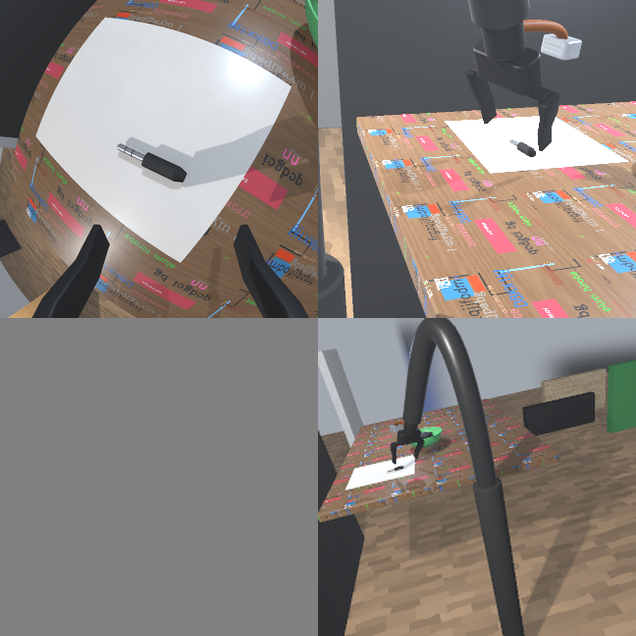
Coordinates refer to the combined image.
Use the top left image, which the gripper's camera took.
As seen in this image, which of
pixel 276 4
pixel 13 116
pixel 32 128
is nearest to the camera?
pixel 276 4

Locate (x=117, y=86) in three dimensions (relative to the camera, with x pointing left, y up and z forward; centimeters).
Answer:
(4.5, 7.5, 16.2)

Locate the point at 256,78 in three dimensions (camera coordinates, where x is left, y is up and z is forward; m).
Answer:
(-0.086, 0.074, 0.121)

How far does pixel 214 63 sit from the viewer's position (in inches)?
5.21

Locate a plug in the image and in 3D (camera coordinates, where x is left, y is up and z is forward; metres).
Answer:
[156,164], at (0.002, -0.004, 0.134)

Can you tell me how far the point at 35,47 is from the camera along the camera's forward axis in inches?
12.58

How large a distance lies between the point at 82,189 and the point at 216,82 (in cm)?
17.8

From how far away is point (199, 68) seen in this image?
13.7 cm

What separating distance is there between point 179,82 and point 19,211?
8.211ft

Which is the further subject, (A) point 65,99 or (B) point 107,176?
(A) point 65,99

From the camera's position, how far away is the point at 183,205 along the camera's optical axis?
0.140 metres

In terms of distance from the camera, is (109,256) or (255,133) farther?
(109,256)

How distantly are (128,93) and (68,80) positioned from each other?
4.15 inches

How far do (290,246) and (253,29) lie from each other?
0.741ft

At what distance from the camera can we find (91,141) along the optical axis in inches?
6.71

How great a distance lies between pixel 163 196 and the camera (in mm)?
146

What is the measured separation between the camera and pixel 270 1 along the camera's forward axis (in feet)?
0.356

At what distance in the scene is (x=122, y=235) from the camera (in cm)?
16.0
